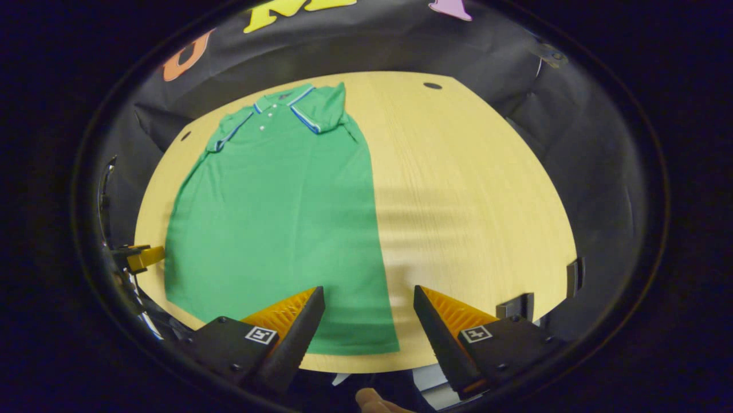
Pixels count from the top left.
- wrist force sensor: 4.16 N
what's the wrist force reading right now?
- The wrist force sensor reads 4.16 N.
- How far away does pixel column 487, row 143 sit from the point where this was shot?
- 0.256 metres
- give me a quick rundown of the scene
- A green short-sleeved garment is laid out on a light wood-look table, with the right part of the table left clear. Dark material surrounds the table, with colourful letters on it at the top of the view. Two gripper jaws reach in from the bottom.
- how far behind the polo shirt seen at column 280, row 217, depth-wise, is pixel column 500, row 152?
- 0.042 metres
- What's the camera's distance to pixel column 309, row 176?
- 0.230 metres
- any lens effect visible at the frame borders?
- Yes, fisheye distortion with black corners.
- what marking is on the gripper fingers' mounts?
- Each one has a small square black-and-white fiducial-style tag.
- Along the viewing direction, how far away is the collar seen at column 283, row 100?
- 0.348 metres
